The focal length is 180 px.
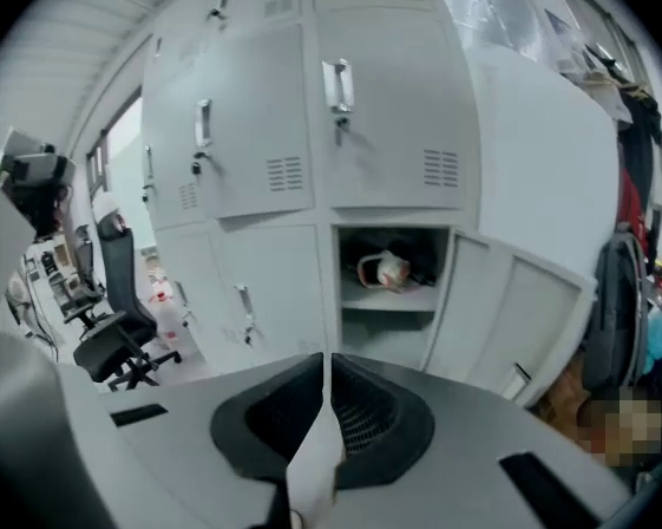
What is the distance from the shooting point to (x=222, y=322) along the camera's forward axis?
52.4cm

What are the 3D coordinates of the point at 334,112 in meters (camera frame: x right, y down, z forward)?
(0.007, -0.263, 0.257)

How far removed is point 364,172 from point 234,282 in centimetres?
41.6

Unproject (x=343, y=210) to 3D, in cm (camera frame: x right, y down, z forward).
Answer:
(2.5, -10.4, 33.7)

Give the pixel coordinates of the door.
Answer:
(518, 325)

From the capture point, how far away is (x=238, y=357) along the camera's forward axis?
57.9 centimetres

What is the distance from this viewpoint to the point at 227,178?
331 mm

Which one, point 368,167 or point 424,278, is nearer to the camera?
point 368,167

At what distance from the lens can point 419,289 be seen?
50.4 cm

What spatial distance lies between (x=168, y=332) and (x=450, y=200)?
1.724 m

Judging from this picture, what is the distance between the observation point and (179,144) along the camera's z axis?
33.3 centimetres

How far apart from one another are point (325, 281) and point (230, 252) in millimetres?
252

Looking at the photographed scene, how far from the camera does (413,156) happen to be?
0.889 feet

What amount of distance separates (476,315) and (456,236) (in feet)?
0.512

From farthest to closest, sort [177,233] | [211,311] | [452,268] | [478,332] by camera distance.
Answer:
[211,311] → [177,233] → [452,268] → [478,332]

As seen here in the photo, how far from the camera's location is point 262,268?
41.7 cm

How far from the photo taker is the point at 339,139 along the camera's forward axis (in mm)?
274

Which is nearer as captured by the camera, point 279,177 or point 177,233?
point 279,177
